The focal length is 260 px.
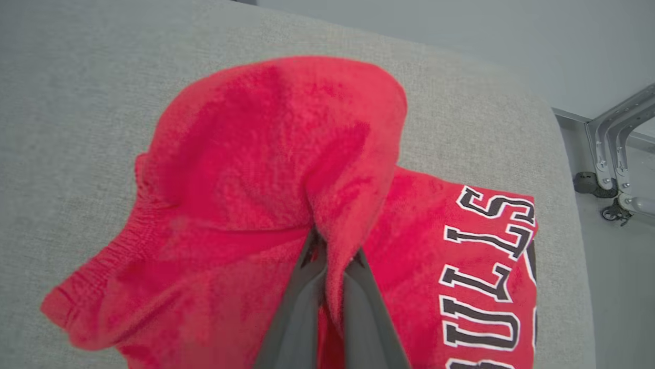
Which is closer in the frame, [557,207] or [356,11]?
[557,207]

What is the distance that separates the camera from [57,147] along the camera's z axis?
0.175m

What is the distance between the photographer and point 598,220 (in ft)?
2.076

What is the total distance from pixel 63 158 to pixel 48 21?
0.542ft

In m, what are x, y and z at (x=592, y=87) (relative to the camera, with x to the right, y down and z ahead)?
(0.631, -0.230, 0.588)

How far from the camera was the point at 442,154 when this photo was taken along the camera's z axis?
226 mm

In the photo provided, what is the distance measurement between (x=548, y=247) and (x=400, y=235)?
146 mm

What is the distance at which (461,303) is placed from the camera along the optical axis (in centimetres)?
15.4

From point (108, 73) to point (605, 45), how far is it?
822mm

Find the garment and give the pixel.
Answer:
(264, 150)

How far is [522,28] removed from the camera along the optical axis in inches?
19.75

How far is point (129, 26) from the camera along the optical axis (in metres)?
0.233

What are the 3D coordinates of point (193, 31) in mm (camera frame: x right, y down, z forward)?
(-129, -147, 242)

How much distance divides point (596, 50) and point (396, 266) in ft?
2.306

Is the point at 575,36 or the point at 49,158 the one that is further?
the point at 575,36

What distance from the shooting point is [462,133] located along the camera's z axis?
24.2cm

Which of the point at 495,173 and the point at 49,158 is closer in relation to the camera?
the point at 49,158

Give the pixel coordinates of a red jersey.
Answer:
(463, 267)

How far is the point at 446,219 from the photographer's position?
17.8cm
